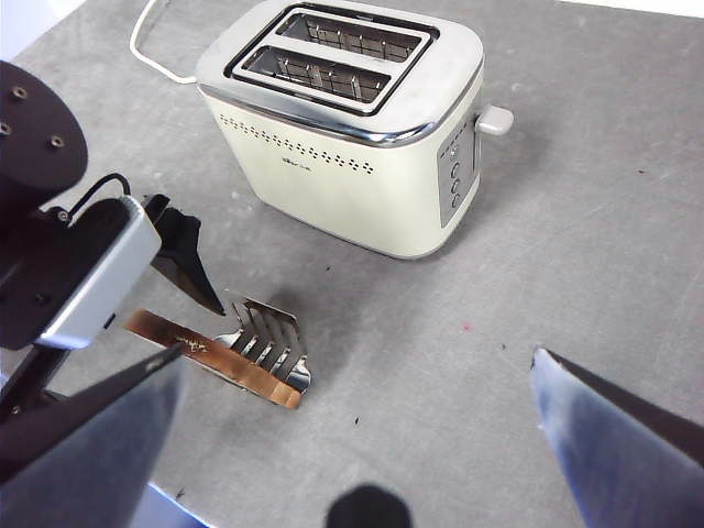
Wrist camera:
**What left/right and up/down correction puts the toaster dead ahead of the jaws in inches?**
Left: 0.3in, up: 1.6in.

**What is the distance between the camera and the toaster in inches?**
14.8in.

